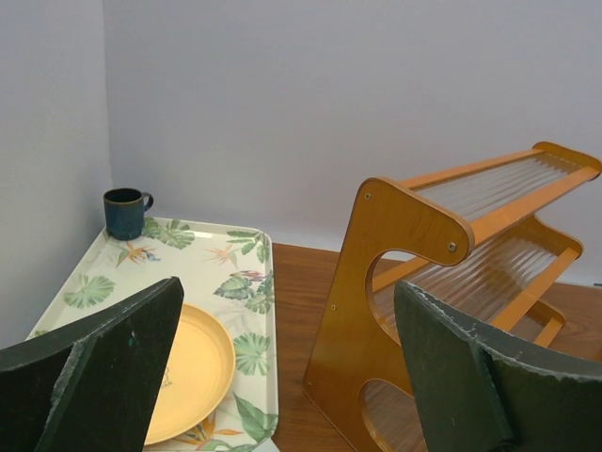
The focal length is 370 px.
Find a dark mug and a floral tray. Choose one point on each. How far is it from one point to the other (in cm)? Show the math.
Dark mug: at (126, 207), depth ≈ 62.6 cm
Floral tray: at (222, 263), depth ≈ 65.9 cm
Offset in the image plane ≈ 18.6 cm
Depth offset = 65.9 − 62.6 = 3.3 cm
Total distance = √(offset in the image plane² + depth offset²) = √(18.6² + 3.3²) = 18.9 cm
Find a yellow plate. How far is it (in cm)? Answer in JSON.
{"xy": [201, 363], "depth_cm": 46.6}
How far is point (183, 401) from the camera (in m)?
0.420
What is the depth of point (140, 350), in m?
0.109
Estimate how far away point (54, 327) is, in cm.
48.0
